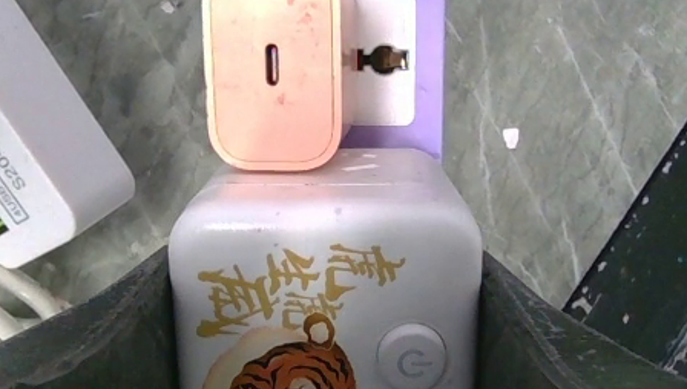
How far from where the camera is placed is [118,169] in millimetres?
229

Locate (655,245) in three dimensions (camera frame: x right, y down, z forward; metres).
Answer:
(0.156, 0.026, 0.326)

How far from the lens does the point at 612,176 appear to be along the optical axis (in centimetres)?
32.0

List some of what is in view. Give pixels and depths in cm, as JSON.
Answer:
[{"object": "pink plug", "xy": [273, 62], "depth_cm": 13.2}, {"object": "grey cube", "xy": [324, 337], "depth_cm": 11.8}]

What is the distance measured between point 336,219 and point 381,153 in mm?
42

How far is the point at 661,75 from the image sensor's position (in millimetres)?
325

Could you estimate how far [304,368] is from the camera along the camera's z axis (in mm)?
120

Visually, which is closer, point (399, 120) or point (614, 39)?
point (399, 120)

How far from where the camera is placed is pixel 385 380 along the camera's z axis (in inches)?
4.72

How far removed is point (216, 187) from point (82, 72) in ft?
0.527

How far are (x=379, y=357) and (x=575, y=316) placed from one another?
0.227 metres

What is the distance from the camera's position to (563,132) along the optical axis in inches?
12.30

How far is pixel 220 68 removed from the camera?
0.430 ft

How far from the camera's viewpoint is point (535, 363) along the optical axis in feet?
0.295

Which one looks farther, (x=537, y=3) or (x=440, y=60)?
(x=537, y=3)

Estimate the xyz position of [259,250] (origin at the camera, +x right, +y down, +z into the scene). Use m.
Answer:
(-0.014, 0.010, 0.115)

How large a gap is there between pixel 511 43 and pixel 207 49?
20.7cm

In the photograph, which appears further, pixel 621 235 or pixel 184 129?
pixel 621 235
